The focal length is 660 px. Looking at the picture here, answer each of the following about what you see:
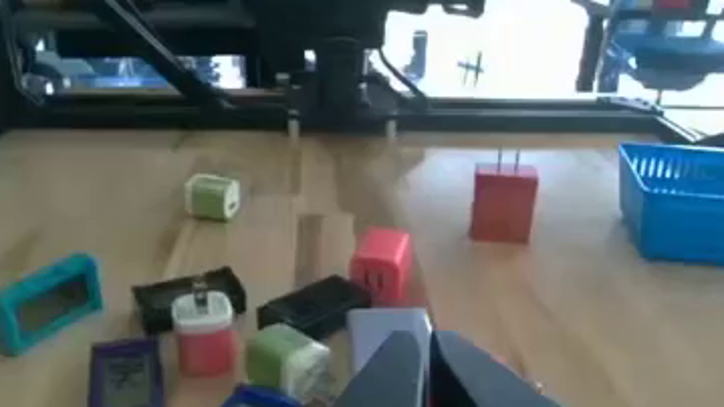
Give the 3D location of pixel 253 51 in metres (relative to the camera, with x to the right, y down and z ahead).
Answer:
(-0.176, -0.246, 1.079)

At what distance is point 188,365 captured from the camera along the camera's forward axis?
34.5cm

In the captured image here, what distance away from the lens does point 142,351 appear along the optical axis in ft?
1.140

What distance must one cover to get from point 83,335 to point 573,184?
0.436 metres

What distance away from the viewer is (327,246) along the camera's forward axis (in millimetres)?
486

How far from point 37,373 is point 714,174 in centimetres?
52.6

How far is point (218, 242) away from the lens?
48.8 centimetres

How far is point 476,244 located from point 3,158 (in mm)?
457

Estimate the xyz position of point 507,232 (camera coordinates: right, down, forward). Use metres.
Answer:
(0.112, 0.023, 0.499)

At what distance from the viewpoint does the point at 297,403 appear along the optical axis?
30.8 centimetres

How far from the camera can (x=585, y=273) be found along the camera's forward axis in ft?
1.507

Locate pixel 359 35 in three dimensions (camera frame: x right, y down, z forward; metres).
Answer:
(-0.002, -0.179, 0.711)

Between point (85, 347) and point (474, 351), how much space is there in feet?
1.091

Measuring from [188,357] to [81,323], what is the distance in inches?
3.57

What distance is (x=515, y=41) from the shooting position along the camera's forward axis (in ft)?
9.707

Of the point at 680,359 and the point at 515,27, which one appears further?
the point at 515,27

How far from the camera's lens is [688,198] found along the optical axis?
451 millimetres

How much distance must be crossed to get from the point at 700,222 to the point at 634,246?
52mm

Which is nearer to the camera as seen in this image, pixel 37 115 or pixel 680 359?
pixel 680 359

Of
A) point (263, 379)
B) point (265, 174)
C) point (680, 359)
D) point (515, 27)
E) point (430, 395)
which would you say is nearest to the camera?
point (430, 395)

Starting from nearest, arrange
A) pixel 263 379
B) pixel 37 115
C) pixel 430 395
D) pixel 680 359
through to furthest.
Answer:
1. pixel 430 395
2. pixel 263 379
3. pixel 680 359
4. pixel 37 115

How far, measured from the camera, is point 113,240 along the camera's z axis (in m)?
0.487

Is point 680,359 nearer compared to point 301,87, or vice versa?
point 680,359
